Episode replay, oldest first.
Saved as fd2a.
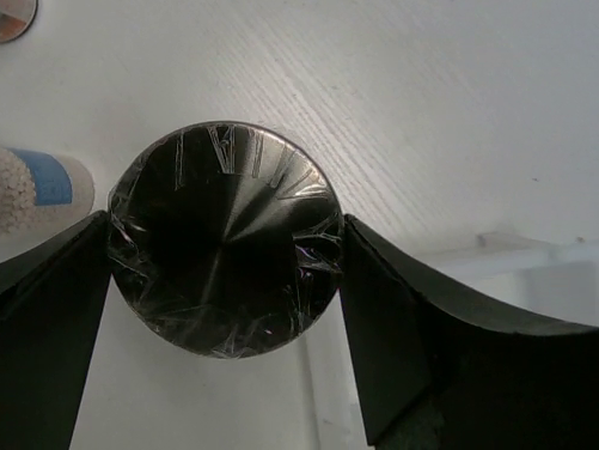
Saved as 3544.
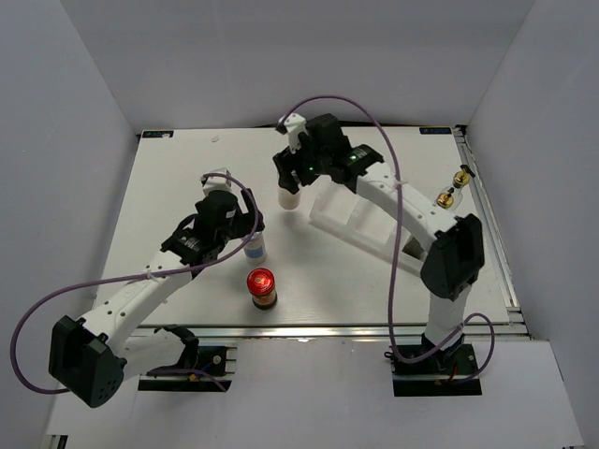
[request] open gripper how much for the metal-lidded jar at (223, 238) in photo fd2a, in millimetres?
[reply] 65 millimetres.
